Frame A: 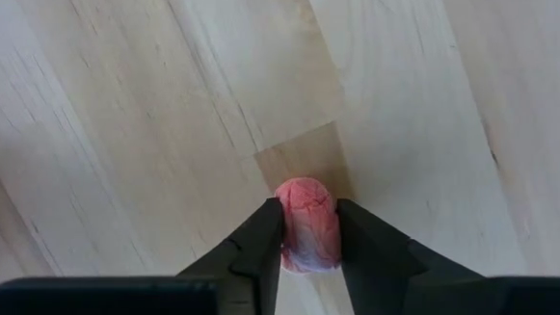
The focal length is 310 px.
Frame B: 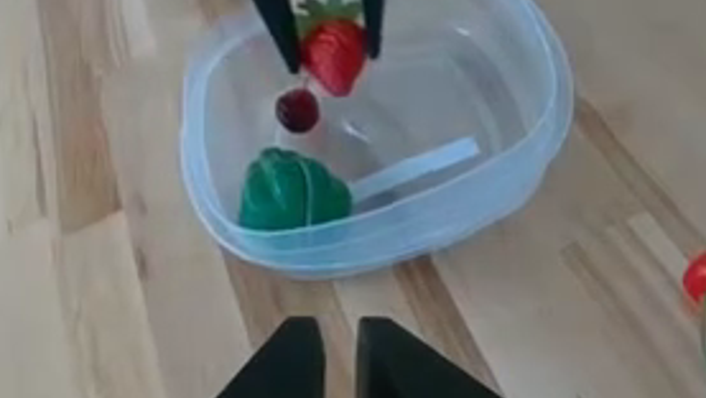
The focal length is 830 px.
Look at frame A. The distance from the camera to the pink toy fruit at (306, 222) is 9.2 centimeters.
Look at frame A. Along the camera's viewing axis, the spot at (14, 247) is 11.2 centimeters out.
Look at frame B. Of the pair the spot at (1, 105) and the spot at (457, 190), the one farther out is the spot at (1, 105).
